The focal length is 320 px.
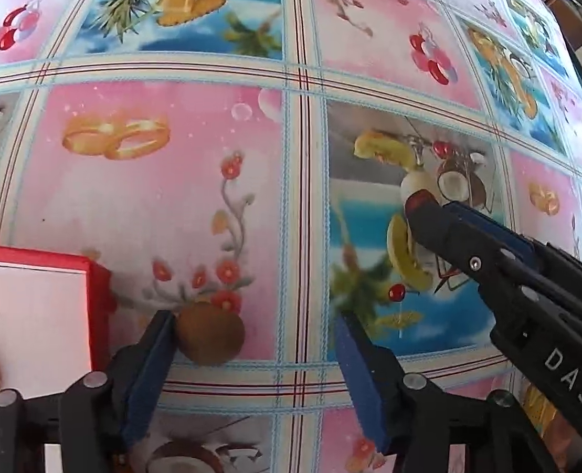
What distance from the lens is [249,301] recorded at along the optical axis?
122 millimetres

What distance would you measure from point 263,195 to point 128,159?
0.059 meters

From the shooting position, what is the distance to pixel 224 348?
10.7 cm

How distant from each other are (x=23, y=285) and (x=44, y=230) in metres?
0.025

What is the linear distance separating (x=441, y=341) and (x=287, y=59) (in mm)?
160

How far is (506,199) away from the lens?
0.558 feet

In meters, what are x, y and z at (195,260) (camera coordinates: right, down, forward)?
(-0.036, 0.009, 0.120)

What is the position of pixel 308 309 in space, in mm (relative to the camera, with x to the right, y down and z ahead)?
(7, 29, 127)

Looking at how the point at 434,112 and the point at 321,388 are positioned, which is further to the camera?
the point at 434,112

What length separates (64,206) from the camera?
4.30 inches

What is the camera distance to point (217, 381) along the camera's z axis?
11.2 centimetres

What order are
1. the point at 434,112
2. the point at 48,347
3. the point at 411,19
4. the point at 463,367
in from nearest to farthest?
the point at 48,347
the point at 463,367
the point at 434,112
the point at 411,19

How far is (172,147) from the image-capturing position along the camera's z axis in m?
0.126

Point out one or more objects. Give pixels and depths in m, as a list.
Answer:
- kiwi (210, 333): 0.105 m
- red-rimmed tray (96, 306): 0.091 m
- printed tablecloth (162, 185): 0.122 m

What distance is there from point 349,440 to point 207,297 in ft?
0.289

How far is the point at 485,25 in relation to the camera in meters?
0.224

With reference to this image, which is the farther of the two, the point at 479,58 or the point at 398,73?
the point at 479,58

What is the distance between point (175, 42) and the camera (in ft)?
0.447
